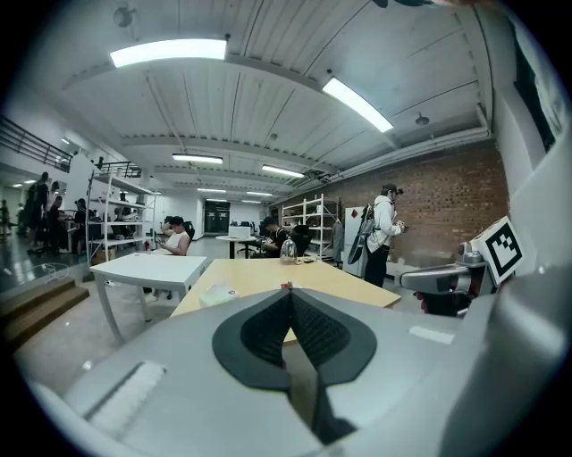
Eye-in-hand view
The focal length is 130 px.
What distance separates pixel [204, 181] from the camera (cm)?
466.1 cm or so.

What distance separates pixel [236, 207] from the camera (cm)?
534.7 cm or so.

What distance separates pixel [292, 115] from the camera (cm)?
187.4 cm or so.

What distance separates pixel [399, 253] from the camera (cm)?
230.3 cm or so.

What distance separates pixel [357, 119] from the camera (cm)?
160.8 cm or so.

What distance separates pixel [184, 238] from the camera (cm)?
169.8 cm or so.

